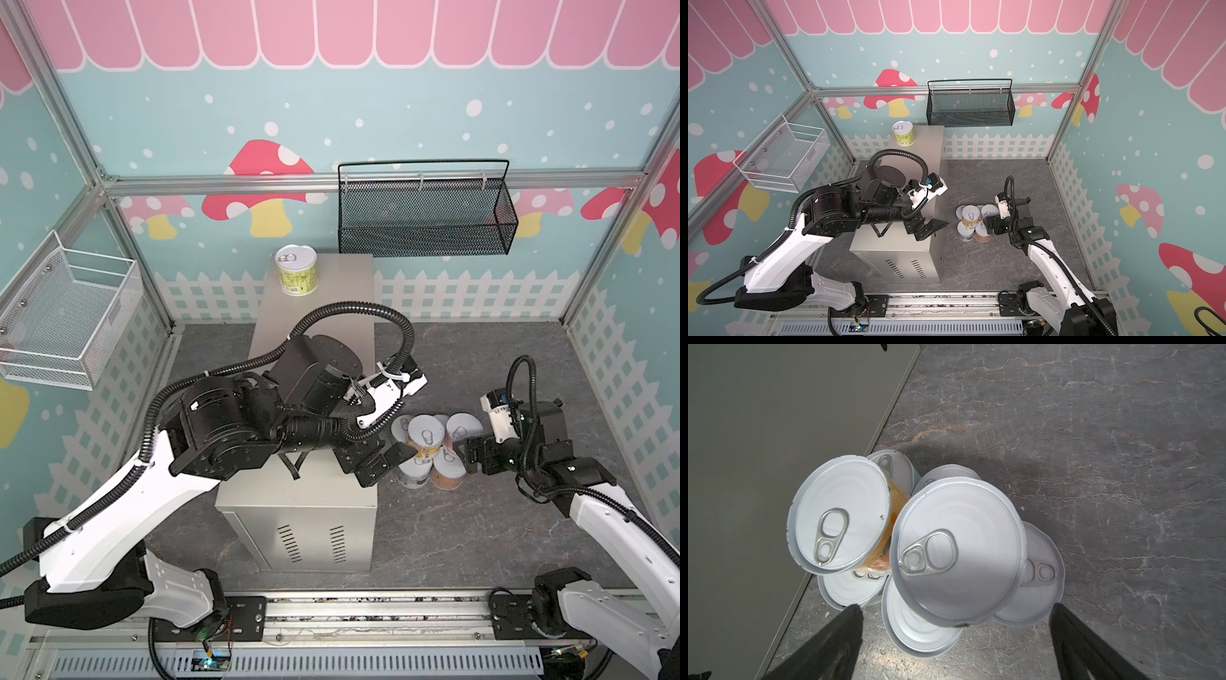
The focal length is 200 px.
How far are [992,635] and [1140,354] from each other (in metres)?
0.371

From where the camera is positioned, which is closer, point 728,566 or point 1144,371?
point 728,566

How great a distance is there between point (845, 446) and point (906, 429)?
0.086 metres

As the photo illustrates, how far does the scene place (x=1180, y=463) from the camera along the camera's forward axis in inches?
8.28

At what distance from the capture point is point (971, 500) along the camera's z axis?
0.112 m

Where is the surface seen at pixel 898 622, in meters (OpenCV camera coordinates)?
(-0.047, 0.084, 0.165)

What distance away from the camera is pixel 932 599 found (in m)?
0.104

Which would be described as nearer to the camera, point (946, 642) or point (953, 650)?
point (946, 642)

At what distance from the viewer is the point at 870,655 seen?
0.220 meters

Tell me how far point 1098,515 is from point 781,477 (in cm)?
32.8

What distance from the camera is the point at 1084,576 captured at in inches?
7.88

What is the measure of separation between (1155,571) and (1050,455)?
147 millimetres

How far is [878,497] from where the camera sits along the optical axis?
0.414 ft

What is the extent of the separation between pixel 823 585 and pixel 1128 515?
12.16 inches

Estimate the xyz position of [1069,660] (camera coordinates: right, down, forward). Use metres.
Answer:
(0.045, 0.055, 0.082)

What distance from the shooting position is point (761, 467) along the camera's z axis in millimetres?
178

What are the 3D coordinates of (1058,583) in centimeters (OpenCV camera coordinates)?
(7.5, 4.9, 14.9)

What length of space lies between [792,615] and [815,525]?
19.5cm

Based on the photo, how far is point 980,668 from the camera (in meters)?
0.197

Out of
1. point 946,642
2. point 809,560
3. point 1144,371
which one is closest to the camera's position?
point 809,560

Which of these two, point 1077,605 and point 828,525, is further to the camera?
point 1077,605

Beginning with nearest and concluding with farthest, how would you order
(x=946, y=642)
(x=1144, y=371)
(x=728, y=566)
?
(x=946, y=642)
(x=728, y=566)
(x=1144, y=371)

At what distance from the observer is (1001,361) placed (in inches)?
11.52
